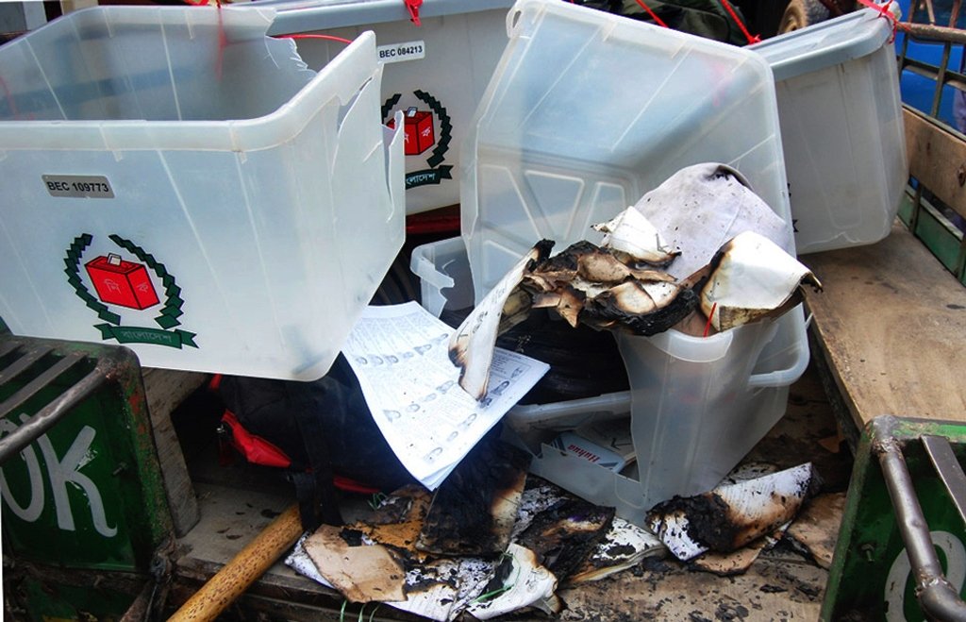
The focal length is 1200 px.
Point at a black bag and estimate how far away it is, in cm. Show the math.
Position in the image: (311, 436)
Opposite edges: (220, 383), (400, 486)
Span in pixels = √((400 - 220)² + (486 - 383)²) = 207 px
Physical span ≈ 28.0 cm
Distance from the camera = focal length · physical span / span in pixels = 1200 · 28.0 / 207 = 162.3 cm
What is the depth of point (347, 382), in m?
1.636
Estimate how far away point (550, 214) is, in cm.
180.8
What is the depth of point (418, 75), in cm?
185.7
